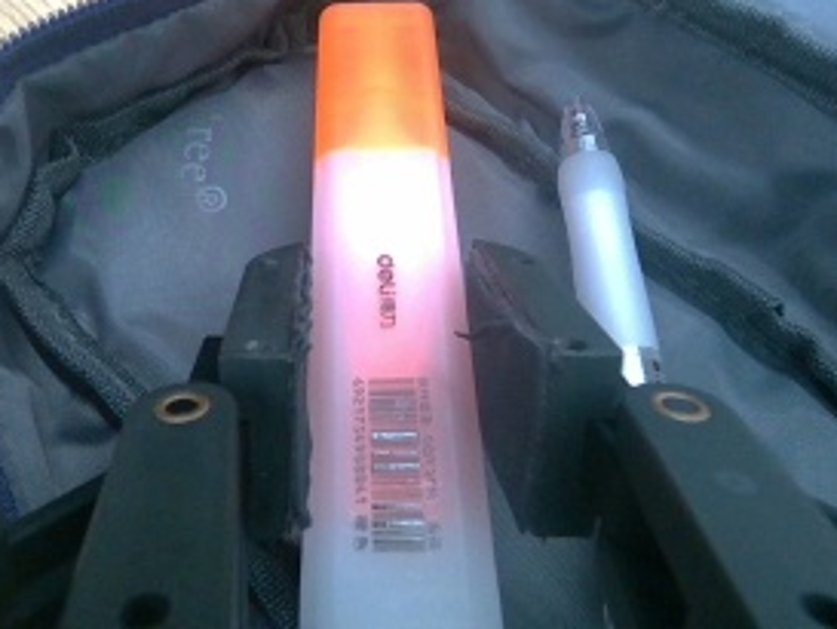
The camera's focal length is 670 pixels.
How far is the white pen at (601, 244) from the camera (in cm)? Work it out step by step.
Actual size ~ 1.0 cm
Endpoints: (572, 251), (632, 238)
Apparent size = sqrt((632 - 572)**2 + (251 - 238)**2) = 61 px
Depth = focal length * actual size / apparent size = 670 * 1.0 / 61 = 11.0 cm
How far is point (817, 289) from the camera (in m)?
0.124
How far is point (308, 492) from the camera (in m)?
0.081
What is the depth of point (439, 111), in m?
0.112
